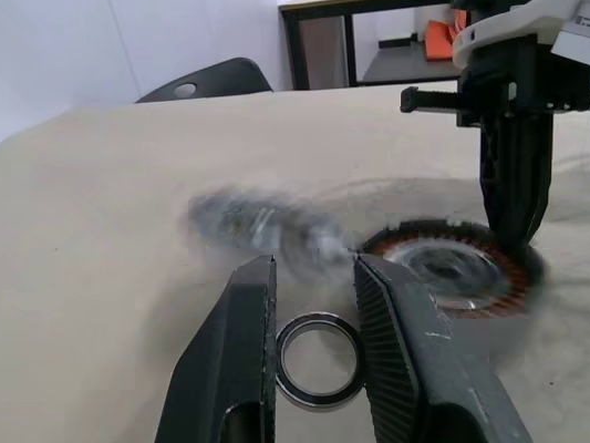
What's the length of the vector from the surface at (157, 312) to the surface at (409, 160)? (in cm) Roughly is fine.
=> Just about 24 centimetres.
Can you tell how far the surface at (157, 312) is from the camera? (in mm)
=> Its depth is about 259 millimetres.
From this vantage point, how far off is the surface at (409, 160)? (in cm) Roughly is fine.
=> 38 centimetres, roughly.
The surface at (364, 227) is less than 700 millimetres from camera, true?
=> yes
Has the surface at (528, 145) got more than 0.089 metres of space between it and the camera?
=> yes
